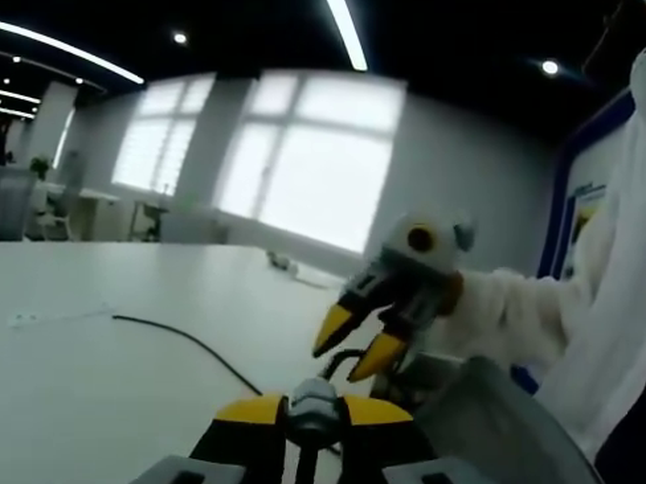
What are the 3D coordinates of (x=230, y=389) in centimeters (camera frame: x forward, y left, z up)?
(40.8, 15.5, -24.7)

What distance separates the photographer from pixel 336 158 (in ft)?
8.215

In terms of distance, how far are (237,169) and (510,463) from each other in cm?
297.1

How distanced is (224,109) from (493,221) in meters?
2.963

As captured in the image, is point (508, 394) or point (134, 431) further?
point (134, 431)

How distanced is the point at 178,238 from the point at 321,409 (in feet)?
5.471

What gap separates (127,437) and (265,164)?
2687 mm

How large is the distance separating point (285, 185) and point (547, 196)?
8.192 feet

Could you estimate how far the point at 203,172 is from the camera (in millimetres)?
2839

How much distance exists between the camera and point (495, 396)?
205 millimetres

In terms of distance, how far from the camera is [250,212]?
270.8 centimetres

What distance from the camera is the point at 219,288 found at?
0.910 metres

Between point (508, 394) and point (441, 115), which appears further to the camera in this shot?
point (441, 115)

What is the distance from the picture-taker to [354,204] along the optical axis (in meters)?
2.457

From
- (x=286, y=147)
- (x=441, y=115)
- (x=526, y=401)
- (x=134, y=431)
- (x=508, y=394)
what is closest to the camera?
(x=526, y=401)

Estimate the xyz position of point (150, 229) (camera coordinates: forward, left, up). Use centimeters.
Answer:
(270.3, 191.4, 18.1)

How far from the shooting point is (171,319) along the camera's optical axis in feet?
1.882

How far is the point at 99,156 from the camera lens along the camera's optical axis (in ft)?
11.014

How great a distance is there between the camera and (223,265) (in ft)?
4.180

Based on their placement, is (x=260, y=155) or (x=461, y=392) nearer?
(x=461, y=392)

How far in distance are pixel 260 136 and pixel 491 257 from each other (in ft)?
8.112

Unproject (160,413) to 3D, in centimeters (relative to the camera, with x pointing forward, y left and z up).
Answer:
(28.6, 22.4, -23.2)

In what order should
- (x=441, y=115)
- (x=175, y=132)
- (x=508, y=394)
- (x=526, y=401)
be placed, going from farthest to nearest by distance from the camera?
1. (x=175, y=132)
2. (x=441, y=115)
3. (x=508, y=394)
4. (x=526, y=401)
